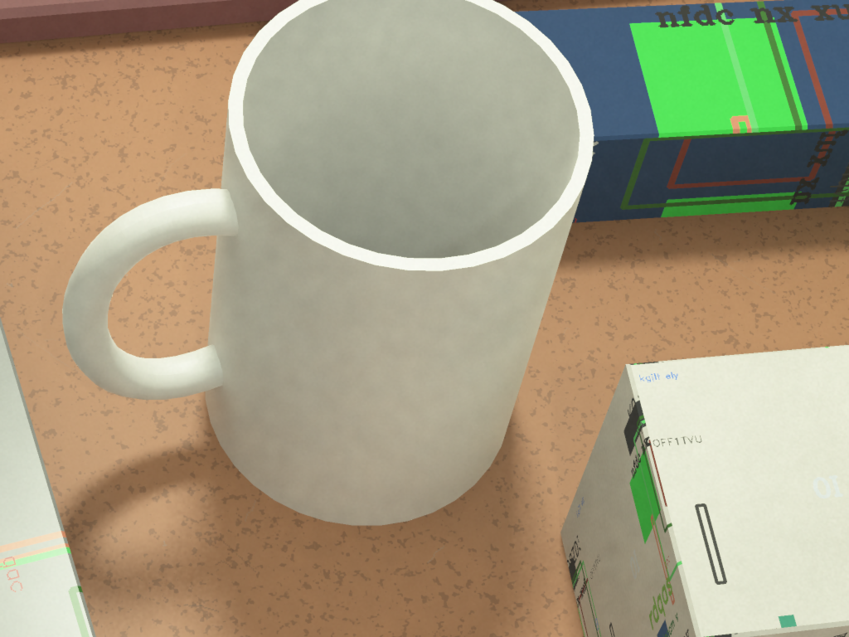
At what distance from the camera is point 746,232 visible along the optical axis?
605mm

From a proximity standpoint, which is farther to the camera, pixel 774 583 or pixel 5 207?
pixel 5 207

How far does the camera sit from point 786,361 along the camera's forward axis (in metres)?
0.49

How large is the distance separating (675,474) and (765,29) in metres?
0.17

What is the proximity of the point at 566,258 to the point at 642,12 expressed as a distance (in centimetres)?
6.8

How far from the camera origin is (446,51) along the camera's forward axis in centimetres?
50.5

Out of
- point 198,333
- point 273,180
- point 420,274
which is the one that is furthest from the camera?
point 198,333

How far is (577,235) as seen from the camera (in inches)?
23.52

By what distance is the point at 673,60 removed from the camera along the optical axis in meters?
0.58

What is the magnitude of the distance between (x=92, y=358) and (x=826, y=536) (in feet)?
0.55

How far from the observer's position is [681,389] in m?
0.48

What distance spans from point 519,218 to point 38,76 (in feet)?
0.51

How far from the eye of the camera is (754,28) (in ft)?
1.95

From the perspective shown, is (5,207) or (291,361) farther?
(5,207)

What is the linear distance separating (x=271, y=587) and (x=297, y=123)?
0.362ft

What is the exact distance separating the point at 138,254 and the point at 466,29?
90mm

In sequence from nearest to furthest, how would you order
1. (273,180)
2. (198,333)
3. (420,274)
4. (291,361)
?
1. (420,274)
2. (291,361)
3. (273,180)
4. (198,333)

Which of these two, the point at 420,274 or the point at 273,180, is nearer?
the point at 420,274

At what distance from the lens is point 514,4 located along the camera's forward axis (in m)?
0.64

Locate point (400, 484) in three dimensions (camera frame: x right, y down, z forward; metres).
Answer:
(-0.006, 0.039, 0.527)

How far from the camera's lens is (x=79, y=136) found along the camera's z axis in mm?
594

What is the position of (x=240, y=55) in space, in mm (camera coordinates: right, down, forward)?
(-51, -73, 616)

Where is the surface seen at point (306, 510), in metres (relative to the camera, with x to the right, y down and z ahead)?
(-0.029, 0.047, 0.540)
